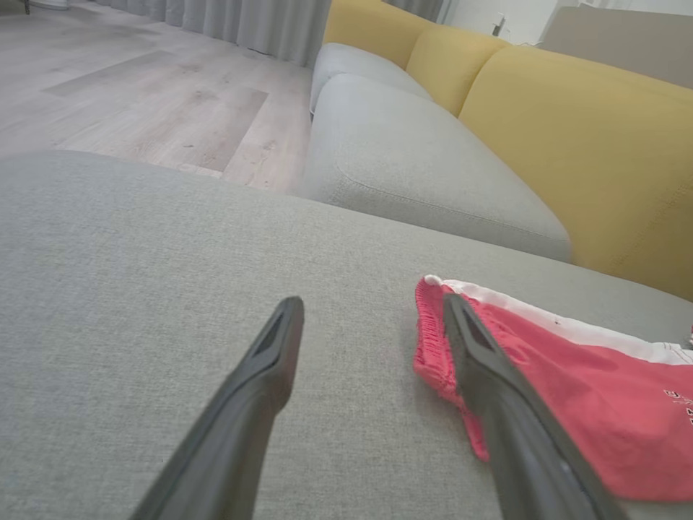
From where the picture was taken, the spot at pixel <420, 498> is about 6.9 inches away.
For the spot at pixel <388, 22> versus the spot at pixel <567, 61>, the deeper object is the spot at pixel <388, 22>.
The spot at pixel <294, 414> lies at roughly 7.7 inches from the camera.
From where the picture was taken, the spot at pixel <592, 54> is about 49.7 inches away.
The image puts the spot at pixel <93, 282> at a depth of 9.3 inches.
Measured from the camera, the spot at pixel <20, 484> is 5.7 inches away.
